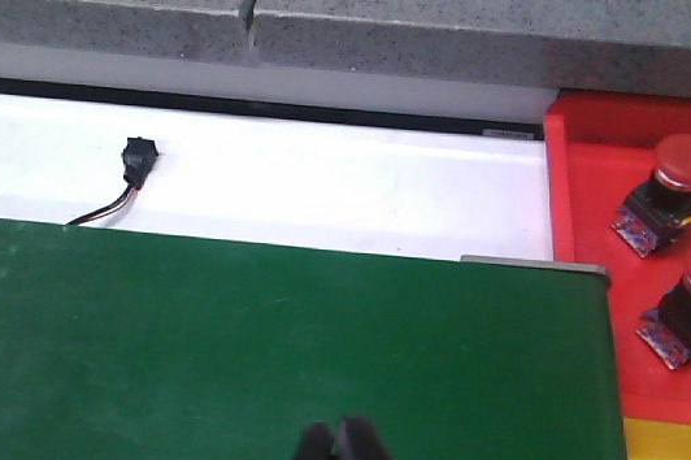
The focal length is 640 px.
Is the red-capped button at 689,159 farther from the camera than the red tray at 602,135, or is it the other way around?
The red tray.
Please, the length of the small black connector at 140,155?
~3.6 centimeters.
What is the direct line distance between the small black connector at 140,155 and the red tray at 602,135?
~33.7 centimeters.
